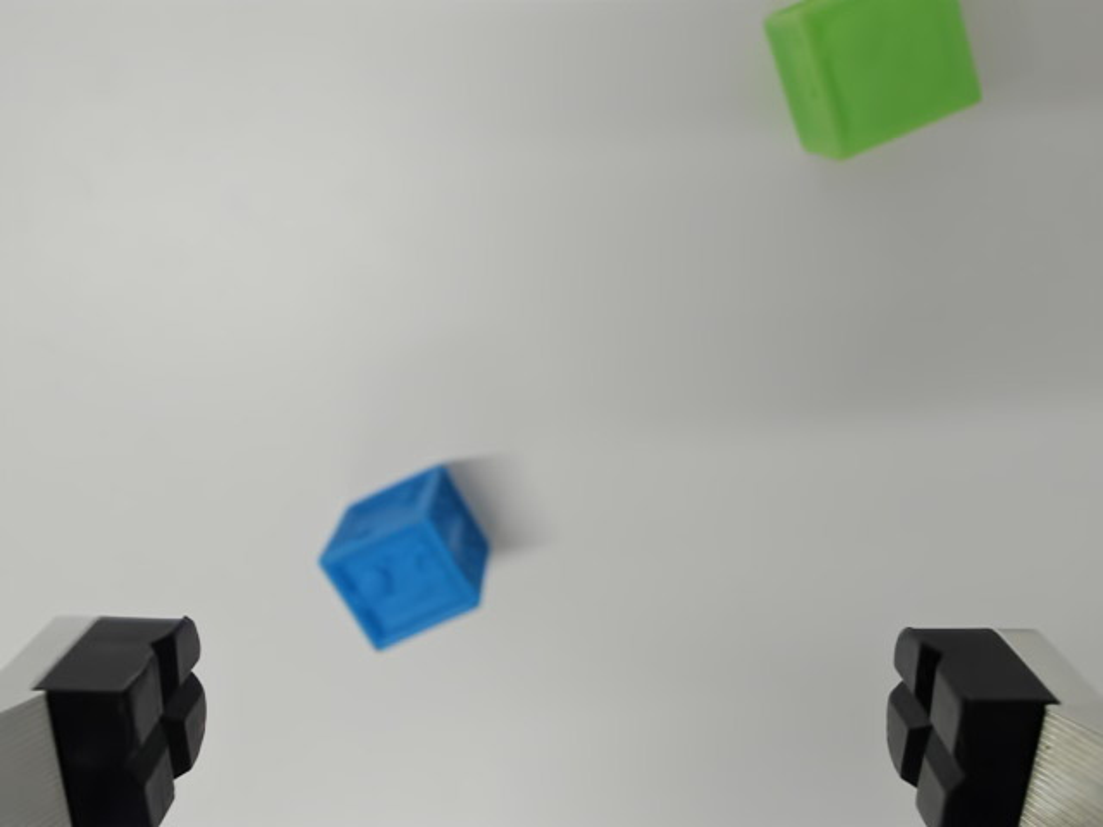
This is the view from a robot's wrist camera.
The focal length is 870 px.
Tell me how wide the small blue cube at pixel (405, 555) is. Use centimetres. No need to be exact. Approx. 7cm
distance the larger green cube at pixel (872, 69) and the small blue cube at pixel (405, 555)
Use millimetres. Approx. 267mm
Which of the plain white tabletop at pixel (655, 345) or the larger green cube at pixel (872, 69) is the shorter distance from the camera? The larger green cube
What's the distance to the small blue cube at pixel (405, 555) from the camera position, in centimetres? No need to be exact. Approx. 39cm
